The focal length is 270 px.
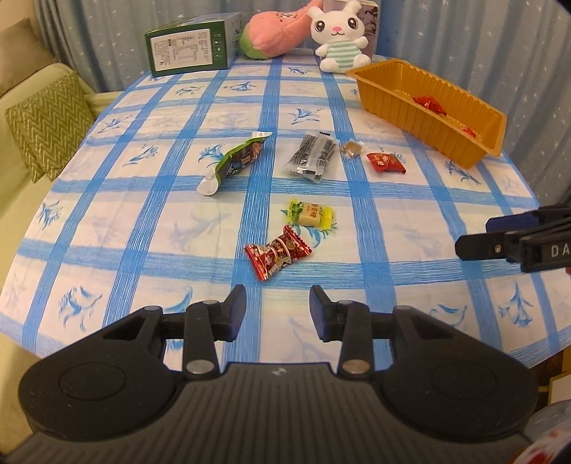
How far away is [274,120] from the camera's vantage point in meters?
0.397

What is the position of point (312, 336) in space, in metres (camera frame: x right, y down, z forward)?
(0.027, 0.088, 0.200)

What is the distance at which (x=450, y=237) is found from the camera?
0.848 ft

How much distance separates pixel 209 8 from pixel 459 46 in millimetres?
870

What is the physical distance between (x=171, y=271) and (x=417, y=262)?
23.9cm

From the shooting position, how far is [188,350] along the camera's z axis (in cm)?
6.7

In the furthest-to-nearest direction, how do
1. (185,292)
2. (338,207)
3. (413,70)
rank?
(413,70) > (338,207) > (185,292)

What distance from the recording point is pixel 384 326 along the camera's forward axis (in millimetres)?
87

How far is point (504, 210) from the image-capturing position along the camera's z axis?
0.284 meters

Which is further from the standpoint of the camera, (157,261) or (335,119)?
(335,119)

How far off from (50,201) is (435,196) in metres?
0.542

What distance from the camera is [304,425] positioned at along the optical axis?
42 millimetres

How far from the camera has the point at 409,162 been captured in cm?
34.0

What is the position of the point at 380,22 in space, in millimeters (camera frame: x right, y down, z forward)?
(336, -674, 646)

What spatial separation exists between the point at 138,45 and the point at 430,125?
47.91 inches

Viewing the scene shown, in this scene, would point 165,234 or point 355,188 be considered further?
point 355,188

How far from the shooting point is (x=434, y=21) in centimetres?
54.9

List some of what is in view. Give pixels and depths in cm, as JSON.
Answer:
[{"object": "green box", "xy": [190, 46], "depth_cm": 50.0}, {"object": "yellow candy", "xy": [311, 213], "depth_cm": 26.4}, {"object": "small brown sweet", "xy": [352, 148], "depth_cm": 33.7}, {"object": "orange tray", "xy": [396, 101], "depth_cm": 35.1}, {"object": "red candy", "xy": [277, 251], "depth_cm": 23.6}, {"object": "green packet", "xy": [239, 161], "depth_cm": 30.3}]
